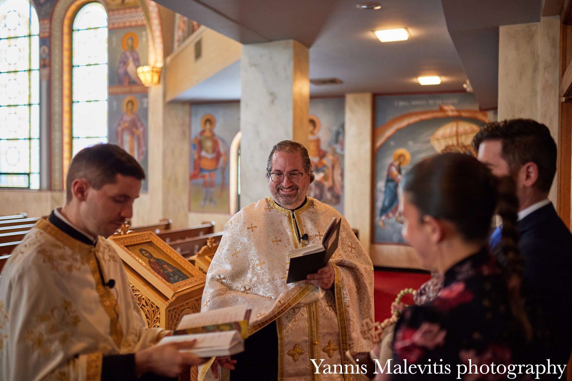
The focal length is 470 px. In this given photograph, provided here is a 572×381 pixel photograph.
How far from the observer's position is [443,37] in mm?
5555

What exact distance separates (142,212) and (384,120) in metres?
6.12

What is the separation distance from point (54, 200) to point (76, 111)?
247 cm

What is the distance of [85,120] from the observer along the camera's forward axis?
12.8 m

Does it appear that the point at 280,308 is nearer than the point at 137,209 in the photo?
Yes

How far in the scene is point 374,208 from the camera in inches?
404

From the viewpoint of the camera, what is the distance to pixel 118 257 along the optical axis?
186 centimetres

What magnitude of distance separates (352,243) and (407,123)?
7538 millimetres

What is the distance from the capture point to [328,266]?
2714 mm

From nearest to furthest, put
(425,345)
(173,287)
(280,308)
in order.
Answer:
(425,345) < (280,308) < (173,287)

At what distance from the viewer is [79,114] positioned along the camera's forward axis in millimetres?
12807

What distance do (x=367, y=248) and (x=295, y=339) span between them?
768cm

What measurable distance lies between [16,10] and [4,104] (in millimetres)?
2708

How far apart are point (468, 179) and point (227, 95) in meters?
9.70

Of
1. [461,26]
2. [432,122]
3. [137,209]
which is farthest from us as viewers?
[137,209]

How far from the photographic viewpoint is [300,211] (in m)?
2.96

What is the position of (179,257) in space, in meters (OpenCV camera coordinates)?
(-0.85, 0.53, 3.76)

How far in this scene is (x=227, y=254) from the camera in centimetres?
284

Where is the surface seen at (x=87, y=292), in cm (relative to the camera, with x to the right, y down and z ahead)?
(-69, 36, 164)

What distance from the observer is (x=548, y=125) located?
13.4 ft

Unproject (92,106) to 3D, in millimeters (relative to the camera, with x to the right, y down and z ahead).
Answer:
(-5216, -2257, 12705)

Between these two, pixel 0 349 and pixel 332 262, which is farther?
pixel 332 262

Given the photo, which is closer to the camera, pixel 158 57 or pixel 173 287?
pixel 173 287
